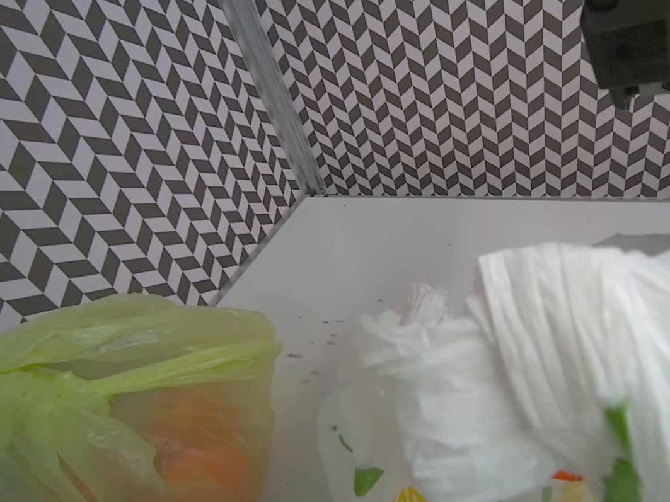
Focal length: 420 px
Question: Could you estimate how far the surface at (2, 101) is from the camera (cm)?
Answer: 47.2 centimetres

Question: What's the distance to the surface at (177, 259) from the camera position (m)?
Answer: 0.613 metres

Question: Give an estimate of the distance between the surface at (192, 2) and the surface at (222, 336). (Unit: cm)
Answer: 44.2 centimetres

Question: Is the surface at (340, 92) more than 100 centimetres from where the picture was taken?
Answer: No

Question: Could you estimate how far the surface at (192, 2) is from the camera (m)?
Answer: 0.617 metres

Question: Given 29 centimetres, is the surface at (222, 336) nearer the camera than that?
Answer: No

